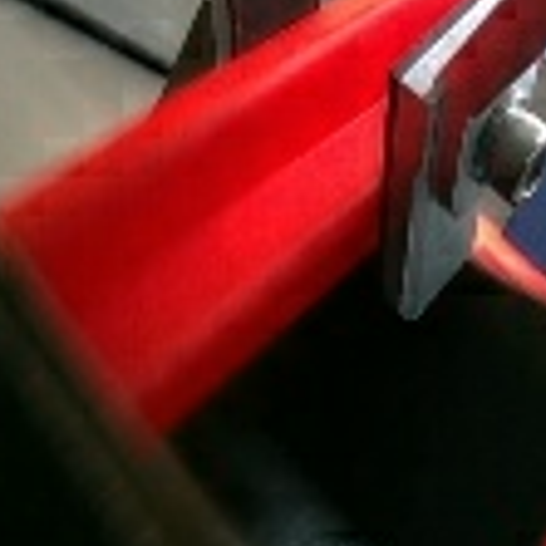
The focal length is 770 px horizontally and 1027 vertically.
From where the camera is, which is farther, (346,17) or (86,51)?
(86,51)

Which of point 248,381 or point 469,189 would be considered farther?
point 248,381

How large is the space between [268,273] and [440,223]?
2.9 cm

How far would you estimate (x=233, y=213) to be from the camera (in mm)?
126

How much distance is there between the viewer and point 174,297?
117 mm

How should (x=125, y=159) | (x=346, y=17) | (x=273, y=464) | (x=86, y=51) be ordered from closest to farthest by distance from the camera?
(x=125, y=159) < (x=346, y=17) < (x=273, y=464) < (x=86, y=51)

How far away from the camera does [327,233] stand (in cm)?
12.8

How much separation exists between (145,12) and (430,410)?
1.042 feet

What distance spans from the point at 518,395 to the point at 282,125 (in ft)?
0.199

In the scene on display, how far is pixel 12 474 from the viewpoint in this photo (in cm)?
8.9

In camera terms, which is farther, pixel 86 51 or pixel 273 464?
pixel 86 51

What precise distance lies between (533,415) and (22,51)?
227mm

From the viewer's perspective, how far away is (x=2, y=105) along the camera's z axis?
0.794 ft

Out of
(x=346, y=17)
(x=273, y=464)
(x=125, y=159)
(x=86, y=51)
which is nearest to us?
(x=125, y=159)

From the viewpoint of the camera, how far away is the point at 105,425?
0.071 metres

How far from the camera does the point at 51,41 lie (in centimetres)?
33.7

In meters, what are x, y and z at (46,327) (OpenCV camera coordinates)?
(-0.022, 0.004, 0.077)

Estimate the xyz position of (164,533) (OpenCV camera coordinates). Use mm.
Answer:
(-9, 17, 67)

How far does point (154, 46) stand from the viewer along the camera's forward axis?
43.1 cm

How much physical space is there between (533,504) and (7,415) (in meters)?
0.102

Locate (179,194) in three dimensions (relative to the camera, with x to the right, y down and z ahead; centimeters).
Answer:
(-1.4, -0.9, 11.8)

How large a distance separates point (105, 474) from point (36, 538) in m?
0.027

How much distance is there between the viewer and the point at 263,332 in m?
0.124
